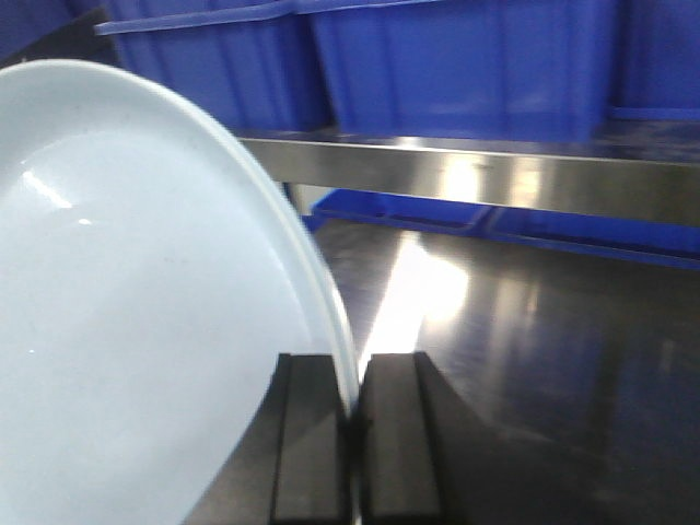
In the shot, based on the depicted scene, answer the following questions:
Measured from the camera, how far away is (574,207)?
1.741 feet

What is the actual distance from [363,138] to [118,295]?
1.722 feet

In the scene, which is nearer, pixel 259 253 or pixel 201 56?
pixel 259 253

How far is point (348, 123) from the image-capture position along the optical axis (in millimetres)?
713

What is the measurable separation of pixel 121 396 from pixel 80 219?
0.06m

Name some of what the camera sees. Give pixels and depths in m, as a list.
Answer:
- white plate [143, 307]: 0.172 m

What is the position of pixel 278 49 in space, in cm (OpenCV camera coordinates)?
(-8.6, -23.2, 65.0)

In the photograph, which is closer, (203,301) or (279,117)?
(203,301)

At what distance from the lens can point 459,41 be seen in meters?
0.58

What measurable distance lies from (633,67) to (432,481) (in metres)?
0.64

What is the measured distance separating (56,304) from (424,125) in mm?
544

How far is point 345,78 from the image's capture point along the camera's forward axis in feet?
2.27

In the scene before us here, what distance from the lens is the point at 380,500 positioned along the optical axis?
78 millimetres

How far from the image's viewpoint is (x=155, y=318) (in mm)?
172

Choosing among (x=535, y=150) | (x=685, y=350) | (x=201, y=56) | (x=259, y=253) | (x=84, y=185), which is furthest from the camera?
(x=201, y=56)

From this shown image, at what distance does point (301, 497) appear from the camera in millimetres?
76

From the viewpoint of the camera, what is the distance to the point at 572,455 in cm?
35.7

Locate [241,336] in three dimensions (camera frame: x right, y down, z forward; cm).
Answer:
(-3.2, 2.8, 16.1)
